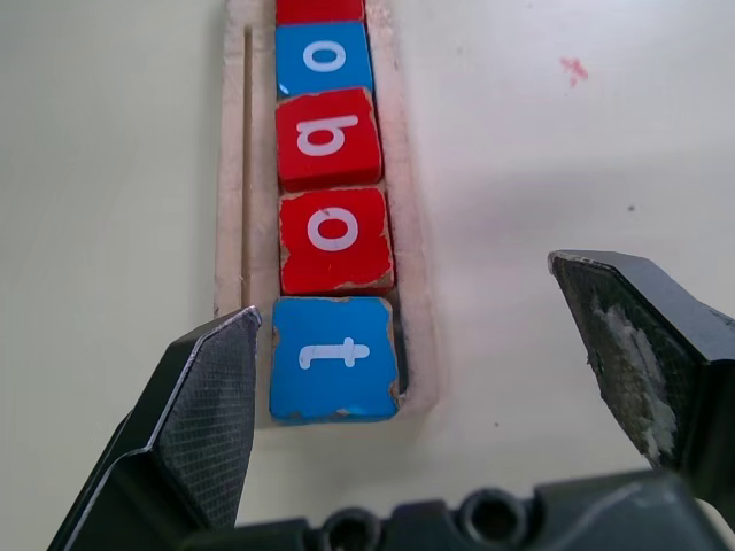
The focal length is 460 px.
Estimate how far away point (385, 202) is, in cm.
13.6
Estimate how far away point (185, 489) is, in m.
0.064
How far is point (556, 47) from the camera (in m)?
0.172
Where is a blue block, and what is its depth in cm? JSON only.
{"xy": [335, 370], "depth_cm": 11.3}
